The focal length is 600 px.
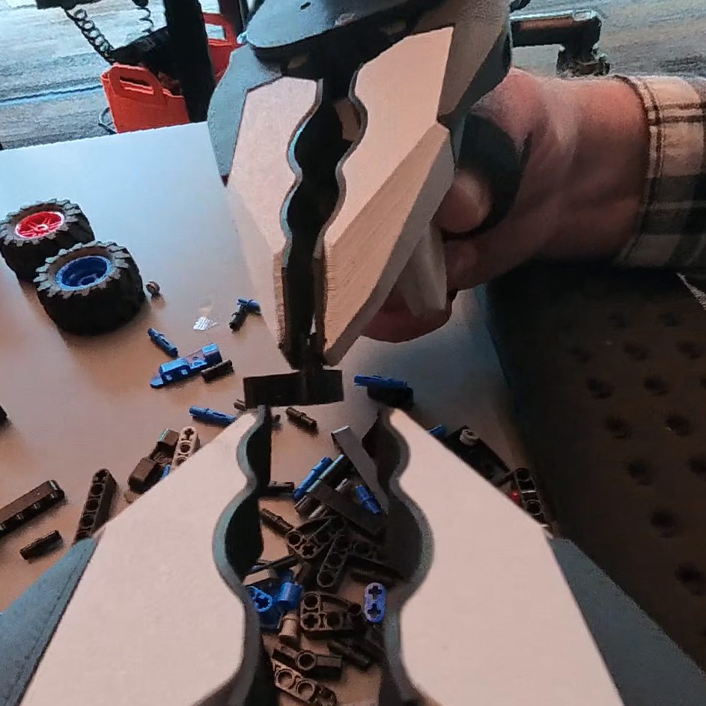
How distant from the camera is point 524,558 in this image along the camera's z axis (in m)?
0.087

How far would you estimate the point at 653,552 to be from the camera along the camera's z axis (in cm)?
19.4

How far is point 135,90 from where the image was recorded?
6.107 feet

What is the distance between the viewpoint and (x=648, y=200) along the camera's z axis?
0.295 meters

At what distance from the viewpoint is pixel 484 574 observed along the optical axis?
0.083m

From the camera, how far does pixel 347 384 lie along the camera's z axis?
0.296 metres

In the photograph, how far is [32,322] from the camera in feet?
1.146

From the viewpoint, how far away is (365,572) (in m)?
0.213
